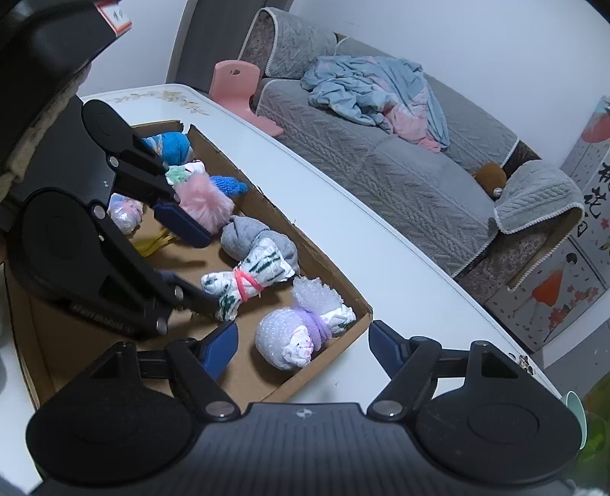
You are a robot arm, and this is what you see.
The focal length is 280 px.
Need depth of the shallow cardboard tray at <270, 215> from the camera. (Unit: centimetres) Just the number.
25.5
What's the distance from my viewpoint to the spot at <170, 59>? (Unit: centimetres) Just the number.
111.5
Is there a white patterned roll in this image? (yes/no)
Yes.
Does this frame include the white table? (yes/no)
Yes.
